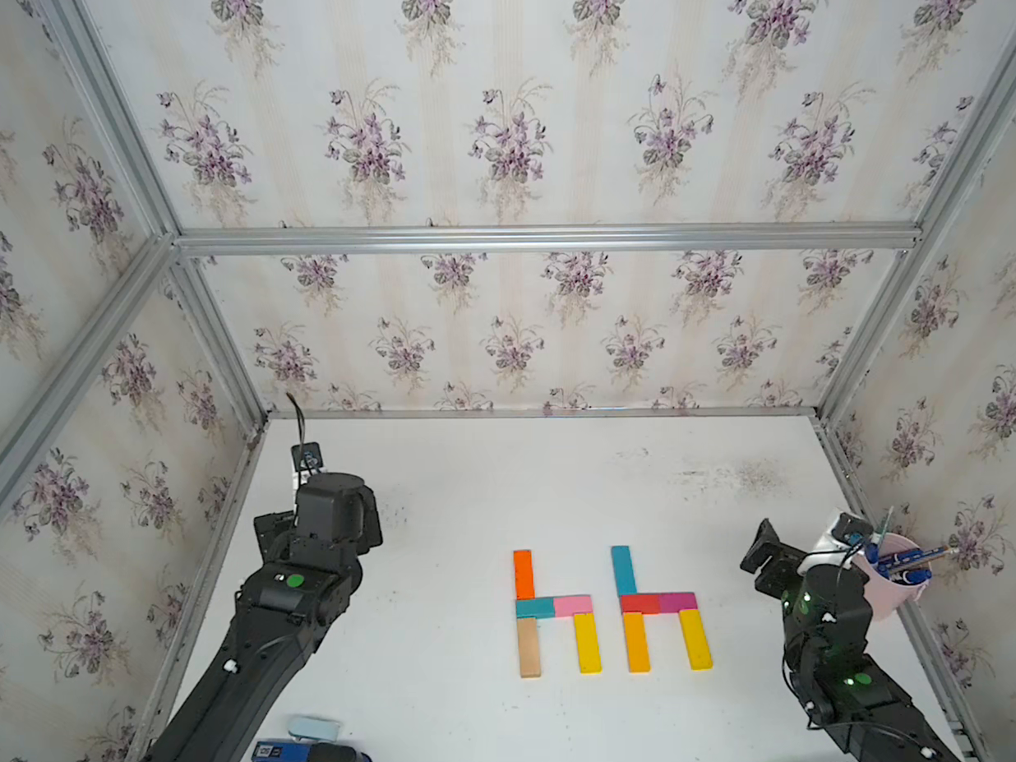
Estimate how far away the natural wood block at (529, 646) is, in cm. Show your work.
Opposite edges: (529, 616), (529, 677)
Actual size ≈ 9.2 cm
Size in the image = 677 − 616 = 61 px
Focal length ≈ 600 px
Distance from the camera = focal length × actual size ÷ size in the image = 600 × 9.2 ÷ 61 = 90.5 cm
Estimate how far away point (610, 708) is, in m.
0.859
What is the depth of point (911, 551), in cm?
90.4
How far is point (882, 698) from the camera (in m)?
0.589
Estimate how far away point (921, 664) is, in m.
0.908
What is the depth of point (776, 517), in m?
1.091
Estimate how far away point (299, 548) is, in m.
0.590
